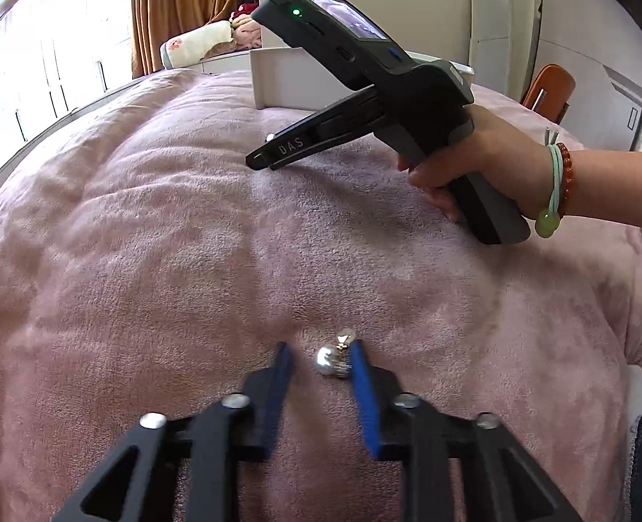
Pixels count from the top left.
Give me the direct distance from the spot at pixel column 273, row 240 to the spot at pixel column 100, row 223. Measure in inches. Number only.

5.2

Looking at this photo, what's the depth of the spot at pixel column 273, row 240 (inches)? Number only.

6.2

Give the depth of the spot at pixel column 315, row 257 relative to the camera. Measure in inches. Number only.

5.9

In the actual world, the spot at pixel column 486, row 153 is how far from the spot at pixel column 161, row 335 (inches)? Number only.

7.7

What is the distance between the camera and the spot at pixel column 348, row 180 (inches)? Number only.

8.1

